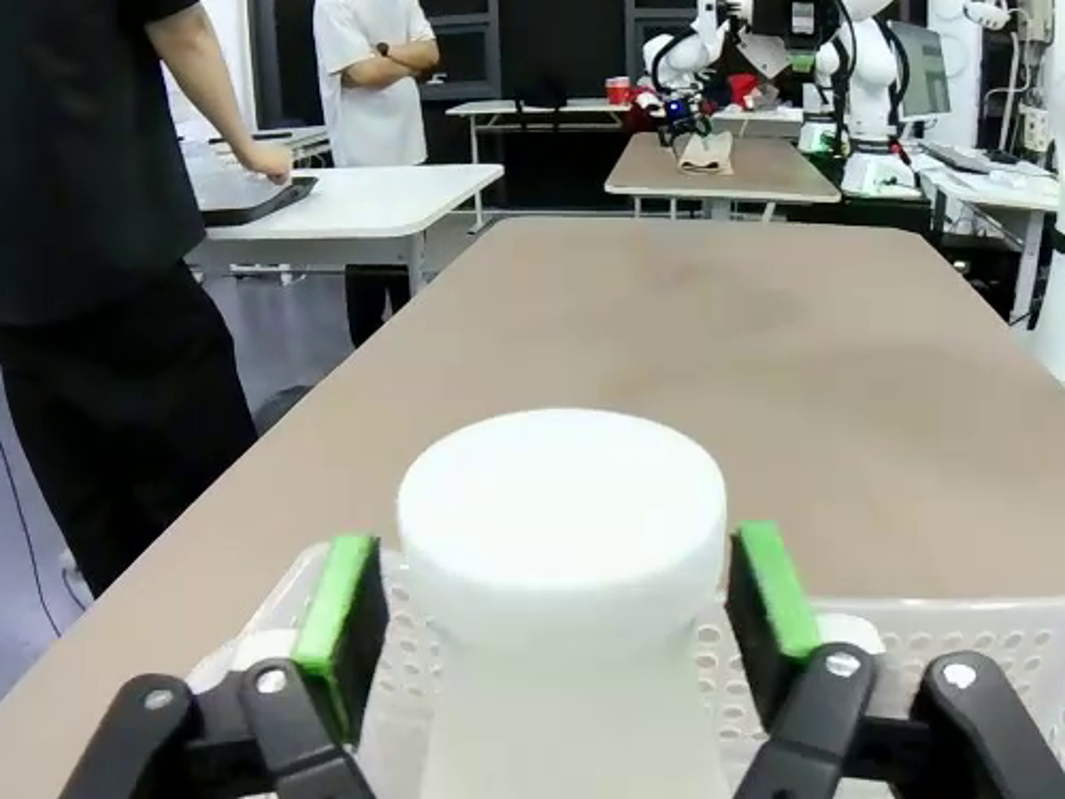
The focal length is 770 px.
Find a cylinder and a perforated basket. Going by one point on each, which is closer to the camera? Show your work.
Cylinder: pixel (559, 529), depth ≈ 11.6 cm
Perforated basket: pixel (1061, 650), depth ≈ 21.2 cm
Comparison: 11.6 < 21.2
Closer: cylinder
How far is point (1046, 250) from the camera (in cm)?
211.5
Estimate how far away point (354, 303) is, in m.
2.615
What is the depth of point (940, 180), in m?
1.932
